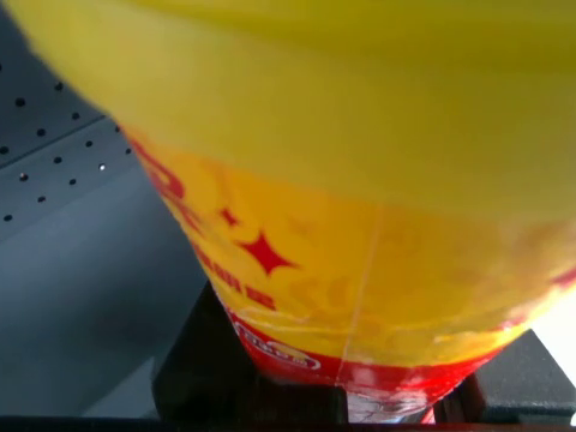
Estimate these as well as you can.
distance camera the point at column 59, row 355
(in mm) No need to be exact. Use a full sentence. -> The point at column 59, row 355 sits 249 mm from the camera.
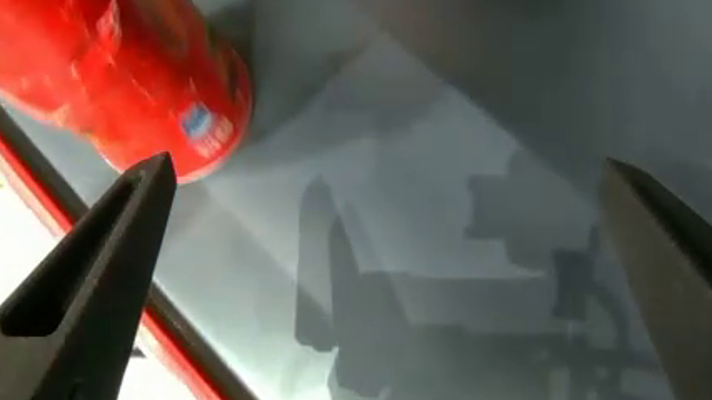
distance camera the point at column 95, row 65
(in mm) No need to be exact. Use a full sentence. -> The point at column 95, row 65 sits 150 mm from the camera.
